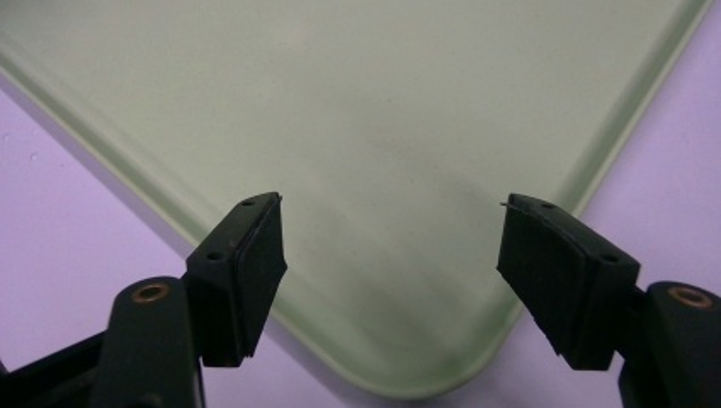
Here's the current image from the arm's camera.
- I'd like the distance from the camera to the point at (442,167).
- approximately 148 millimetres
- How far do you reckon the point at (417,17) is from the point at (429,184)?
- approximately 88 millimetres
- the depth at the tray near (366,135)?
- approximately 157 millimetres
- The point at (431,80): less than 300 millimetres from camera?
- yes
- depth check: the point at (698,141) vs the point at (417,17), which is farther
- the point at (417,17)
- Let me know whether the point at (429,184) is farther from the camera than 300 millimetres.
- no
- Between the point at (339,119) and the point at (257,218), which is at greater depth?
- the point at (339,119)
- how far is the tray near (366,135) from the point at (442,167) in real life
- approximately 35 millimetres
